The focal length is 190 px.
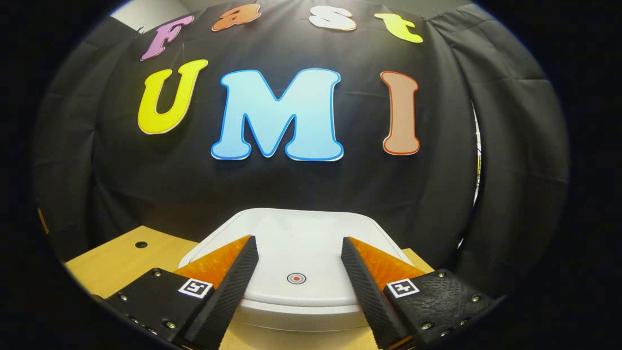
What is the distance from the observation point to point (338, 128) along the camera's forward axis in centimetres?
44.3

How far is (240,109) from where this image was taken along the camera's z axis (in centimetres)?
41.8

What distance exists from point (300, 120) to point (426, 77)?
1.666ft

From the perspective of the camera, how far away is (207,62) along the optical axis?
405 millimetres

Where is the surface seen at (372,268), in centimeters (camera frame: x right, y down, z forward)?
(4.1, 6.8, 9.7)

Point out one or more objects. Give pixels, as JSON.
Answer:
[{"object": "white desktop bin", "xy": [298, 299]}]

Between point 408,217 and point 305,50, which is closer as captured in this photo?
point 305,50

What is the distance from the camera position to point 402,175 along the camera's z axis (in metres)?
0.511

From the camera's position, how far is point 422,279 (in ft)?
0.217

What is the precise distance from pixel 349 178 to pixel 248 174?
10.56 inches

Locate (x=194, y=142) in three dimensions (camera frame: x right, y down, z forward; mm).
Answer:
(-336, -105, 435)

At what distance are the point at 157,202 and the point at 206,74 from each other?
1.734 feet

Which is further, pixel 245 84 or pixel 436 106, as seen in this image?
pixel 436 106

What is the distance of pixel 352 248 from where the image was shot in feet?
0.422

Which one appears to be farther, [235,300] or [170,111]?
[170,111]

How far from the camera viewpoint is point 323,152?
0.436 metres

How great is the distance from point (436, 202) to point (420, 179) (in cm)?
12.5

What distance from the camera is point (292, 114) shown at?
42.2cm
